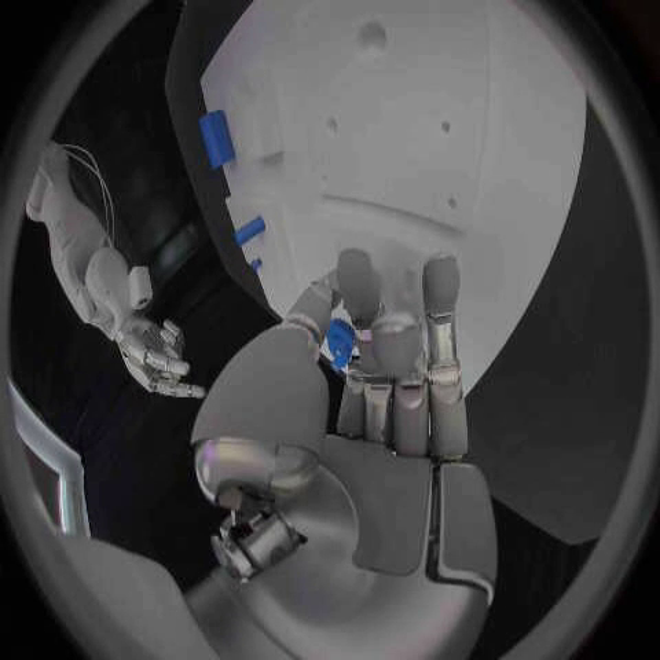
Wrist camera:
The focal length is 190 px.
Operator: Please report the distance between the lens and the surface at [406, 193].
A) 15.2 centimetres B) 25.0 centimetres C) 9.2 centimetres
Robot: C
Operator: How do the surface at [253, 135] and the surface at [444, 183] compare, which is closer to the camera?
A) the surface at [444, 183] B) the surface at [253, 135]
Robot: A
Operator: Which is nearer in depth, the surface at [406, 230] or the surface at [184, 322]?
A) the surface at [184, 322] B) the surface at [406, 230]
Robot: B
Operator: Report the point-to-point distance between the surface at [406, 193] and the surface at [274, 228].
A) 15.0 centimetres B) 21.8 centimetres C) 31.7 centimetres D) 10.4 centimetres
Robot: A
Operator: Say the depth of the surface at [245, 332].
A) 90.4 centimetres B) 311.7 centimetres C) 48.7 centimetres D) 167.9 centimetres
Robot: A
